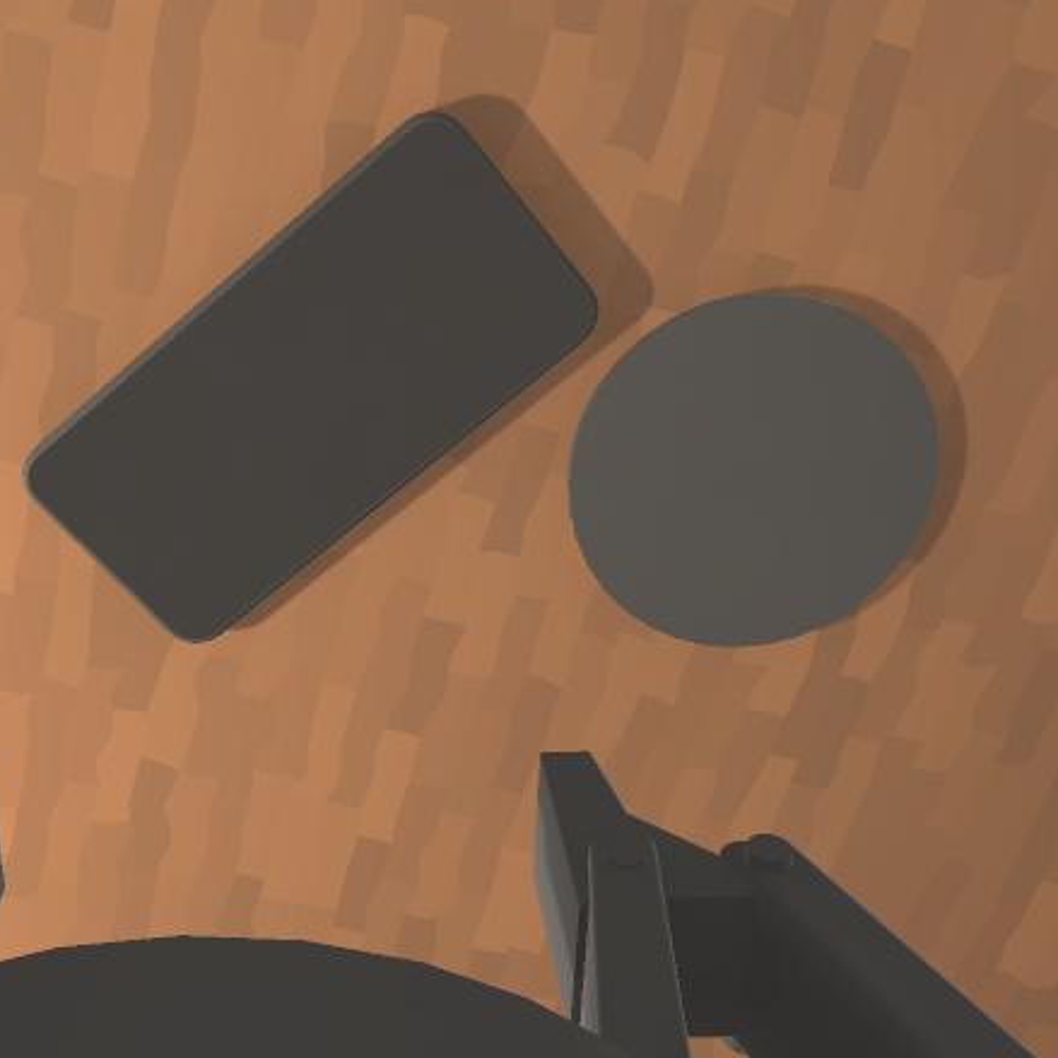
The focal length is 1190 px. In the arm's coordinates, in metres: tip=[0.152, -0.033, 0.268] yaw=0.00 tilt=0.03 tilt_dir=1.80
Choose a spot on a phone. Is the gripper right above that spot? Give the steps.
Phone: at (314, 381)
Where the gripper would land: (314, 420)
Error right in the image ≈ 0.000 m
Error up in the image ≈ 0.010 m
Image right, in the arm's axes = (cos(yaw), sin(yaw)) = (cos(0.00), sin(0.00)) = (1.000, 0.000)
Image up, in the arm's axes = (-sin(yaw), cos(yaw)) = (0.000, 1.000)
Move = error right × image right + error up × image up = 0.000 × (1.000, 0.000) + 0.010 × (0.000, 1.000) = (0.000, 0.010) m
Target = tip + move = (0.152, -0.033) + (0.000, 0.010) = (0.152, -0.023) m
Length of the move = √(0.000² + 0.010²) = 0.010 m
Lined up (within 0.02 m)? 0.010 < 0.02, so yes
